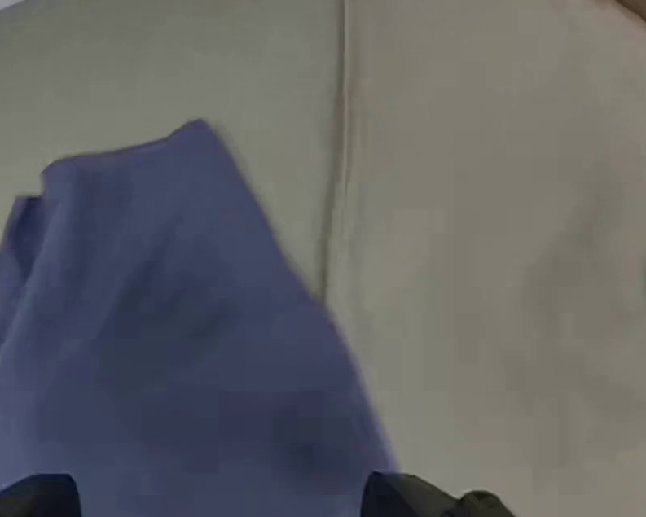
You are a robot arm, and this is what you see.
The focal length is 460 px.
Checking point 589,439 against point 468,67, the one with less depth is point 589,439.
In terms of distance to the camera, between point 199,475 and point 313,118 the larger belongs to point 313,118.
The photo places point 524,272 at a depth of 21.2 centimeters.
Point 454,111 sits 28.4 centimeters from the camera.
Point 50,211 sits 24.8 centimeters from the camera.
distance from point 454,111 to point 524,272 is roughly 12.3 centimeters
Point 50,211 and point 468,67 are 30.3 centimeters apart.
